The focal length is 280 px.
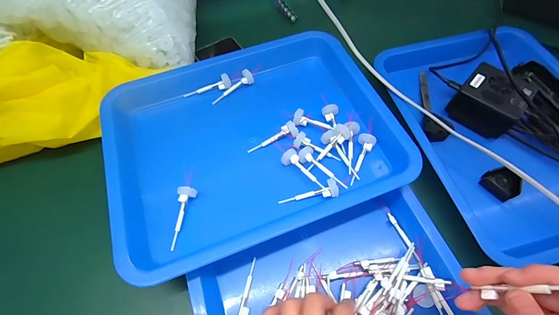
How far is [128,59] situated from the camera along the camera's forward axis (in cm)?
41.9

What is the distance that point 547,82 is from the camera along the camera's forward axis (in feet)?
1.363

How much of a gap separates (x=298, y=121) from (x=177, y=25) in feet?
0.790

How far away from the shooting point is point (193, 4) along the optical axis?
0.459 metres

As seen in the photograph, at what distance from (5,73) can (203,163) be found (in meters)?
0.279

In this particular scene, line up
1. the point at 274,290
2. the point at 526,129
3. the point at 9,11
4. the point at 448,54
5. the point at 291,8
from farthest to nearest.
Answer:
the point at 291,8 → the point at 448,54 → the point at 526,129 → the point at 9,11 → the point at 274,290

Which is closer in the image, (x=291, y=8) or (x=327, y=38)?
(x=327, y=38)

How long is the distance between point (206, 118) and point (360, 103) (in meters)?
0.205

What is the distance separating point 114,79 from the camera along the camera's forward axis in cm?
39.1

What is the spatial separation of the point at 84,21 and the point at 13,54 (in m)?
0.097

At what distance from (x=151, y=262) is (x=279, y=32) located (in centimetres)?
43.7

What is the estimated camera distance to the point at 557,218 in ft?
1.032

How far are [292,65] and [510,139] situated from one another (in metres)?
0.315

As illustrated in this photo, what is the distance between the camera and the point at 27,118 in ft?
1.120

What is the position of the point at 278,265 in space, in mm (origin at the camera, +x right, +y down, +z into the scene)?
(-1, 121, 315)

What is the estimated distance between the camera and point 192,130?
0.371 m

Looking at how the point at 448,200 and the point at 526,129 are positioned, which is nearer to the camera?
the point at 448,200

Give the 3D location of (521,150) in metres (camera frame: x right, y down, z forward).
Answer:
(0.325, -0.009, 0.378)

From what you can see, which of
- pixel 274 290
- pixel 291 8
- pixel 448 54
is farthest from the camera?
pixel 291 8

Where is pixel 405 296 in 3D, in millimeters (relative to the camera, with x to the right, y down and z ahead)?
(128, 141, 287)

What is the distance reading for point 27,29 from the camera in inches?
15.60

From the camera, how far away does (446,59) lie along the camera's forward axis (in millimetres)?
443

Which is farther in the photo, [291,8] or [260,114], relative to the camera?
[291,8]
